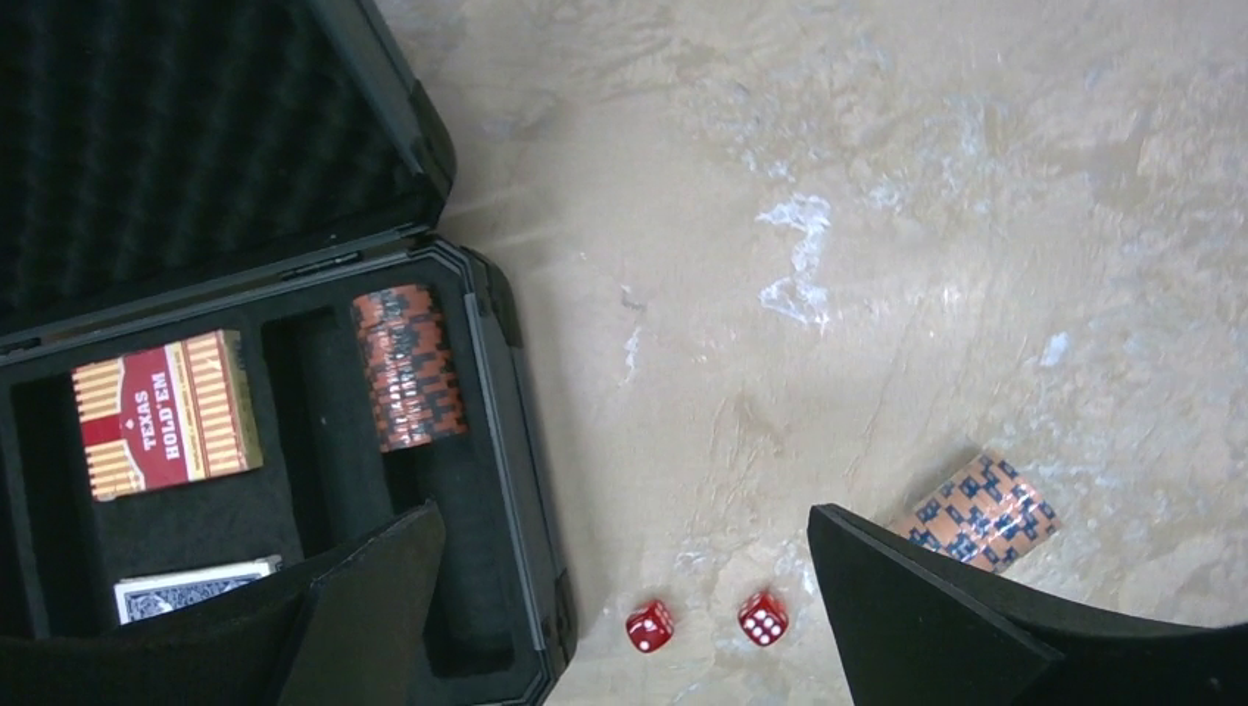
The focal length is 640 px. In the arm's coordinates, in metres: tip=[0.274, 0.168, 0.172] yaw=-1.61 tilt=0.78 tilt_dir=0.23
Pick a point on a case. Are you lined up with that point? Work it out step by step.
Case: pixel (227, 165)
Where the gripper would land if lowered straight down: (713, 439)
Gap right in the picture ≈ -0.197 m
Gap up in the picture ≈ 0.122 m
Picture right, in the arm's axes = (cos(yaw), sin(yaw)) = (cos(-1.61), sin(-1.61)) = (-0.039, -0.999)
Picture up, in the arm's axes = (-sin(yaw), cos(yaw)) = (0.999, -0.039)
Move = gap right × picture right + gap up × picture up = -0.197 × (-0.039, -0.999) + 0.122 × (0.999, -0.039) = (0.130, 0.192) m
Goal = tip + move = (0.274, 0.168) + (0.130, 0.192) = (0.404, 0.360) m
Distance to move = √(0.130² + 0.192²) = 0.232 m
Lined up (within 0.02 m)? 0.232 ≥ 0.02, so no
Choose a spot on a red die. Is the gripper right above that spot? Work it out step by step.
Red die: pixel (760, 617)
Where the gripper would land if lowered straight down: (713, 439)
Gap right in the picture ≈ 0.022 m
Gap up in the picture ≈ -0.079 m
Picture right, in the arm's axes = (cos(yaw), sin(yaw)) = (cos(-1.61), sin(-1.61)) = (-0.039, -0.999)
Picture up, in the arm's axes = (-sin(yaw), cos(yaw)) = (0.999, -0.039)
Move = gap right × picture right + gap up × picture up = 0.022 × (-0.039, -0.999) + (-0.079) × (0.999, -0.039) = (-0.080, -0.019) m
Goal = tip + move = (0.274, 0.168) + (-0.080, -0.019) = (0.194, 0.149) m
Distance to move = √((-0.080)² + (-0.019)²) = 0.082 m
Lined up (within 0.02 m)? 0.082 ≥ 0.02, so no
